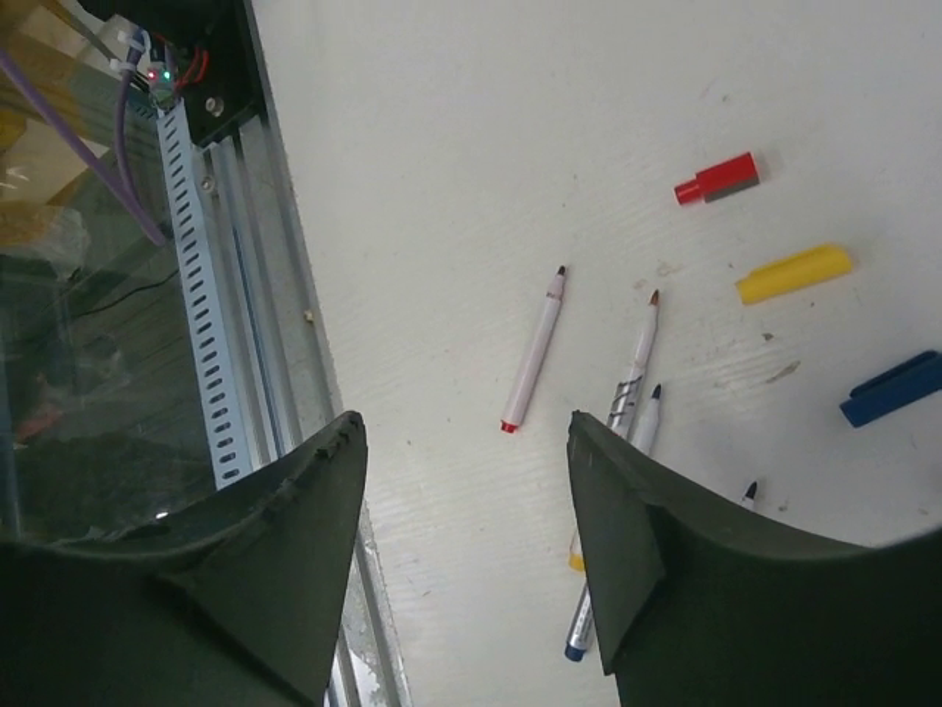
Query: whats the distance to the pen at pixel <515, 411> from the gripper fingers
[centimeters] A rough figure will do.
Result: 14 centimeters
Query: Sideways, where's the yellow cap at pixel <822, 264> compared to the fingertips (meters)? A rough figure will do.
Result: 0.14 meters right
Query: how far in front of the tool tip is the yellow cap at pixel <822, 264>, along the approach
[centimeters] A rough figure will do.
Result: 9 centimeters
